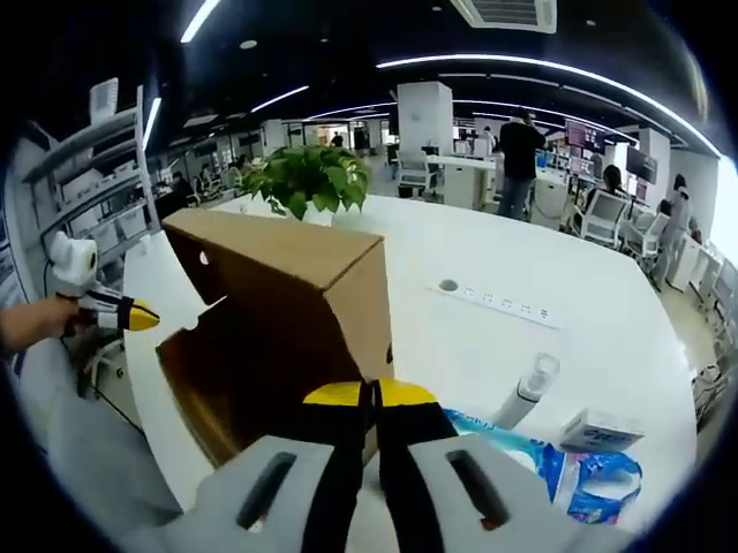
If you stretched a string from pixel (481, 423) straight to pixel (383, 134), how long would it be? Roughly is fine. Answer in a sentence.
A straight line from pixel (481, 423) to pixel (383, 134) would be 21 ft long.
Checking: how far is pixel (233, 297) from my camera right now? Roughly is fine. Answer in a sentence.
Relative to the camera, pixel (233, 297) sits at a depth of 1 ft.
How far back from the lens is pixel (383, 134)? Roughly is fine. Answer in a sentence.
The camera sees pixel (383, 134) at a depth of 18 ft.
